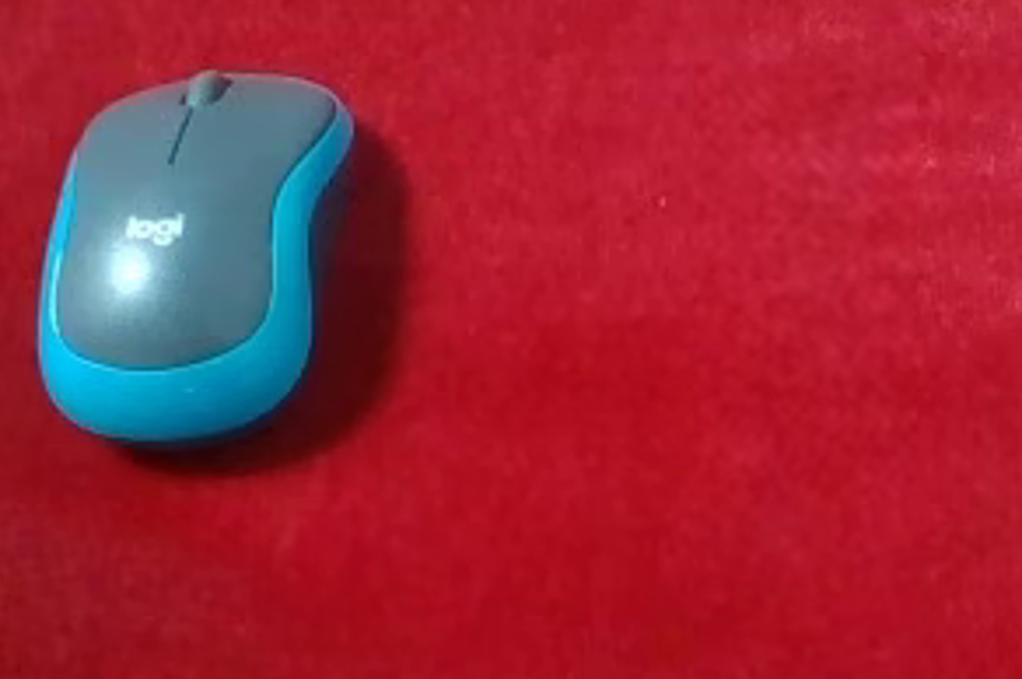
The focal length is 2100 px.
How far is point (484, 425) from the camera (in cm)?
42.7
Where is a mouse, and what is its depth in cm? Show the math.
Position in the image: (197, 187)
Edge pixels: (54, 230), (315, 280)
Apparent size = sqrt((315 - 54)^2 + (280 - 230)^2) = 266 px
Actual size ≈ 5.4 cm
Depth = focal length * actual size / apparent size = 2100 * 5.4 / 266 = 42.6 cm
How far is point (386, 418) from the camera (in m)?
0.430
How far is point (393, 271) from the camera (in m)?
0.454
